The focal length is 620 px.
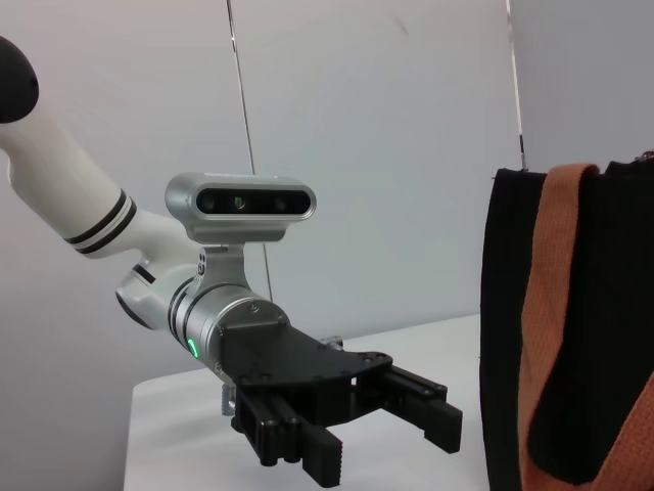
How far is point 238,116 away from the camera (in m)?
0.838

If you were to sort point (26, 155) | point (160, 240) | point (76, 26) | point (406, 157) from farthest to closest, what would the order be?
1. point (406, 157)
2. point (76, 26)
3. point (160, 240)
4. point (26, 155)

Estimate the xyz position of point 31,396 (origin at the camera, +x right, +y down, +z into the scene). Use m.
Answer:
(-0.389, 0.192, 0.803)

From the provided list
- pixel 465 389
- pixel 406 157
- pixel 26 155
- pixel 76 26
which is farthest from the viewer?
pixel 406 157

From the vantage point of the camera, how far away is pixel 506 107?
0.930 m

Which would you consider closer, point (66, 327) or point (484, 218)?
point (66, 327)

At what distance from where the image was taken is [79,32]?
2.569 ft

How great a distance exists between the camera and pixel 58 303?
802mm

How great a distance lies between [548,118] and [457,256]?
0.236 metres

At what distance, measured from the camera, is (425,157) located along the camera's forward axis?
90.9cm

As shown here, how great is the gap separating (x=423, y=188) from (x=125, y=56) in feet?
1.456

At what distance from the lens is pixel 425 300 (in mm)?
925

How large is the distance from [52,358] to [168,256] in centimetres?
34.4

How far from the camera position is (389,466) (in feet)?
1.777

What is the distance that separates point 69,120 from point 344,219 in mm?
382

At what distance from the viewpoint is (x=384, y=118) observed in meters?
0.890

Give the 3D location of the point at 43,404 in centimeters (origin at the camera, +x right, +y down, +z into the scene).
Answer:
(-37.5, 20.4, 80.8)

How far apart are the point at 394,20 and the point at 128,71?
372 millimetres

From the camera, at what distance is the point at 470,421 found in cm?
60.3

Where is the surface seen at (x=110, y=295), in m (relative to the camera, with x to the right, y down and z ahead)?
(-0.292, 0.063, 0.815)

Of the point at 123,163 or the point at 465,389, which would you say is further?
the point at 123,163

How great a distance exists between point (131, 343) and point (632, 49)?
0.734m

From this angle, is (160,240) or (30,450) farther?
(30,450)
